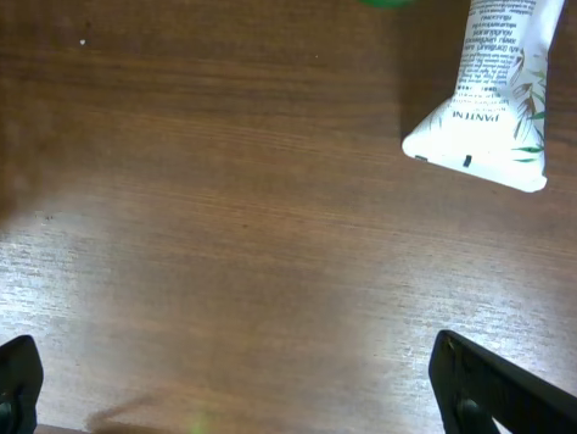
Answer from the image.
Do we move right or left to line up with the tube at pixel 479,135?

The side of the gripper that the tube at pixel 479,135 is on is the right.

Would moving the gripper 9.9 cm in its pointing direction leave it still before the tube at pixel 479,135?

Yep

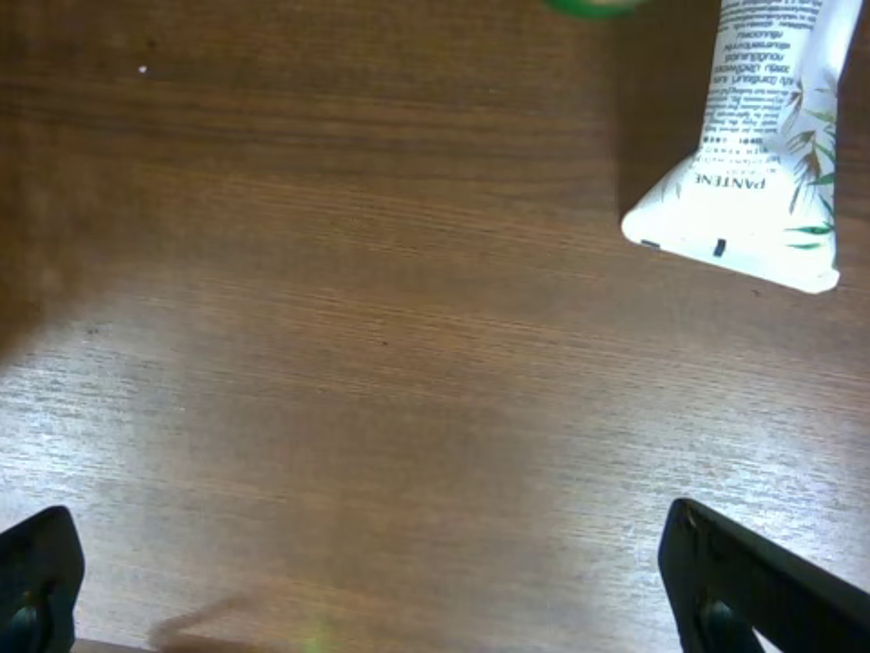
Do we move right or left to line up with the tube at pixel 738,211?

The side of the gripper that the tube at pixel 738,211 is on is the right.

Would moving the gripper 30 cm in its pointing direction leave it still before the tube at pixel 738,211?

Nope

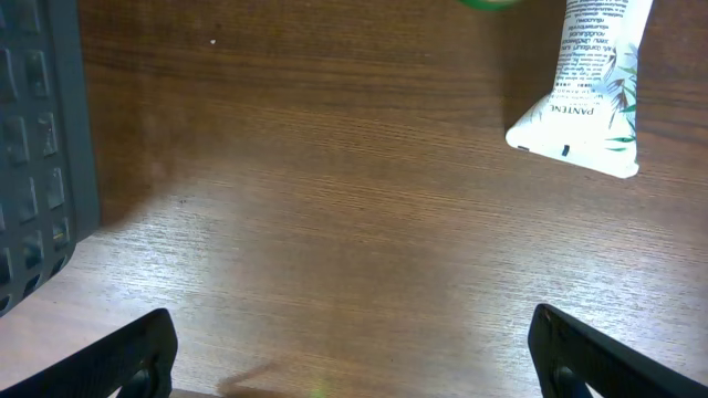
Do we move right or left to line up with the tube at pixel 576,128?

The side of the gripper that the tube at pixel 576,128 is on is the right.

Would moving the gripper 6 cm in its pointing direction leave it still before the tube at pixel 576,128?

Yep

